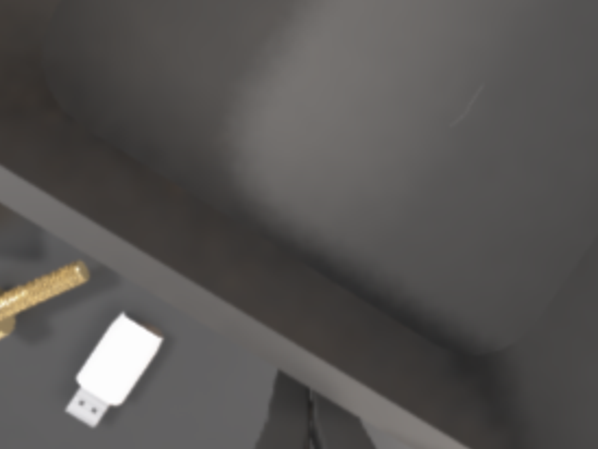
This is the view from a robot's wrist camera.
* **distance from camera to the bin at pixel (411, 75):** 0.208m
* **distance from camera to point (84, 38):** 0.204m
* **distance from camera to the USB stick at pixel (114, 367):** 0.222m
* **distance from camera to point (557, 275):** 0.223m
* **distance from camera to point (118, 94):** 0.208m
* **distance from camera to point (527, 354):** 0.216m
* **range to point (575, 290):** 0.214m
